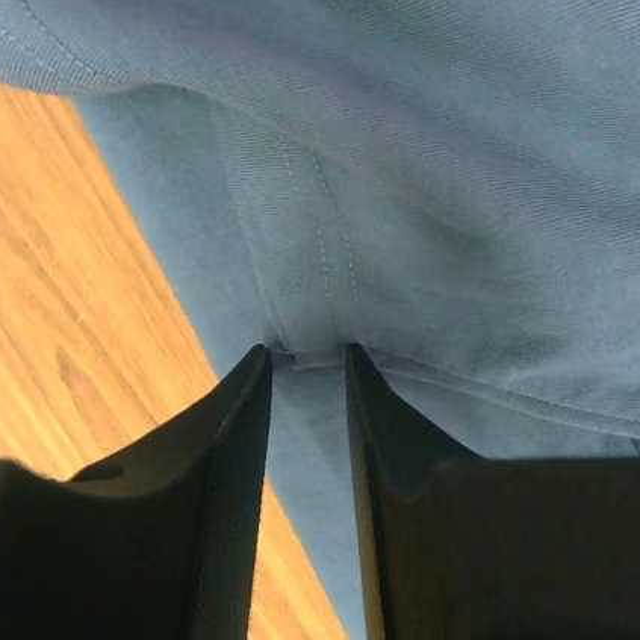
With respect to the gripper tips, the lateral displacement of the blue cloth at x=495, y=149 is 1.6in to the right.
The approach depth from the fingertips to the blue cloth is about 0.7in.
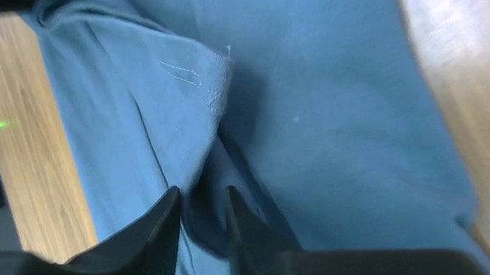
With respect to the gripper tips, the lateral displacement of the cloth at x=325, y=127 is 2.0in to the right.
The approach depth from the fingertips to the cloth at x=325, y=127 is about 0.7in.
